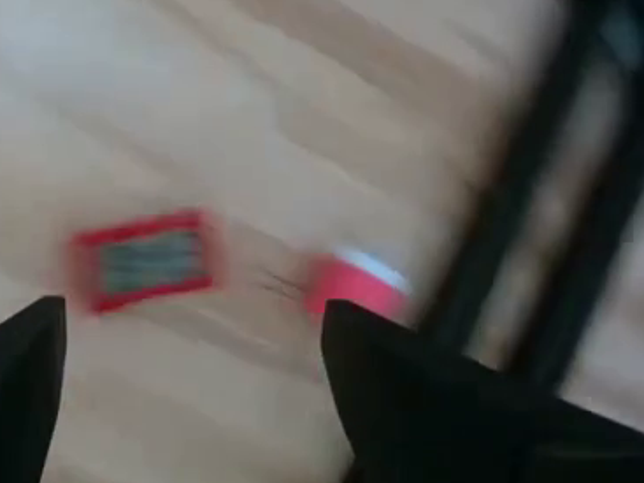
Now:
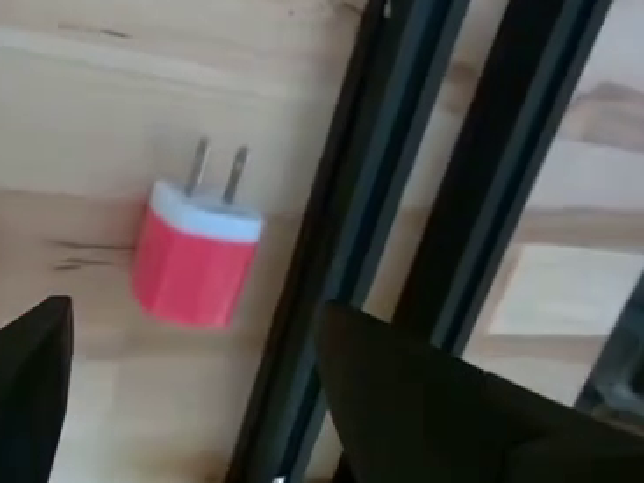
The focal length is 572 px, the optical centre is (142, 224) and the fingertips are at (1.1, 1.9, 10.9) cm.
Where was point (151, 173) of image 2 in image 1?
[335, 240]
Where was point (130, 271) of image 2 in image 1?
[300, 304]
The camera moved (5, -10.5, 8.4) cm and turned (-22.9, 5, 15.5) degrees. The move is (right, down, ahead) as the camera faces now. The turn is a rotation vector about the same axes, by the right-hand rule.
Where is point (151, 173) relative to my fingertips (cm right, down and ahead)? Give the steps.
In image 1: (335, 240)
Lens distortion: small
Corrected for the turn = (335, 240) rotated by (22.9, -5, -15.5) degrees = (260, -44)
Shift in y = -44 - 173 = -217 px
Pixels from centre = -44 - 224 = -268 px
Depth = (focal length · move down - pixels from centre · move ahead) / shift = (572 · (-10.5) - (-268) · 8.4) / (-217) = (-6006 - (-2251.2)) / (-217) = -3754.8 / (-217) = 17.3 cm
Right of the camera = (x - centre x) · depth / focal length = (151 - 142) · 17.3 / 572 = 0.3 cm
Down from the camera = (y - centre y) · depth / focal length = (173 - 224) · 17.3 / 572 = -1.5 cm
From the fingertips = (right, down, depth) - fingertips = (0.3, -1.5, 17.3) - (1.1, 1.9, 10.9) = (-0.8, -3.4, 6.4) cm
Is that point where the fingertips would close? no
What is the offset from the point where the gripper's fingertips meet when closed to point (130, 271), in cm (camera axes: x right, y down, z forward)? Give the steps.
In image 1: (300, 304)
Lens distortion: small
Corrected for the turn = (300, 304) rotated by (22.9, -5, -15.5) degrees = (237, 35)
Shift in y = 35 - 271 = -236 px
Pixels from centre = 35 - 224 = -189 px
Depth = (focal length · move down - pixels from centre · move ahead) / shift = (572 · (-10.5) - (-189) · 8.4) / (-236) = (-6006 - (-1587.6)) / (-236) = -4418.4 / (-236) = 18.7 cm
Right of the camera = (x - centre x) · depth / focal length = (130 - 142) · 18.7 / 572 = -0.4 cm
Down from the camera = (y - centre y) · depth / focal length = (271 - 224) · 18.7 / 572 = 1.5 cm
From the fingertips = (right, down, depth) - fingertips = (-0.4, 1.5, 18.7) - (1.1, 1.9, 10.9) = (-1.5, -0.4, 7.8) cm
Is that point where the fingertips would close? no
